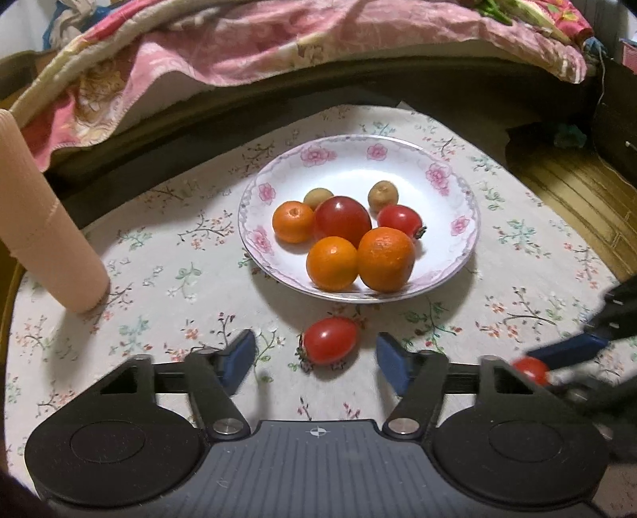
1. Compared with 2 cm, is the oval red tomato at pixel (330, 338) wider?
Yes.
2. From the camera's point of view, does the white plate at pixel (346, 164) need to move closer or farther to get to the oval red tomato at pixel (330, 338)?
Closer.
3. Assuming the white plate at pixel (346, 164) stays put, should the oval red tomato at pixel (330, 338) be carried down or up in the picture to reach it?
Up.
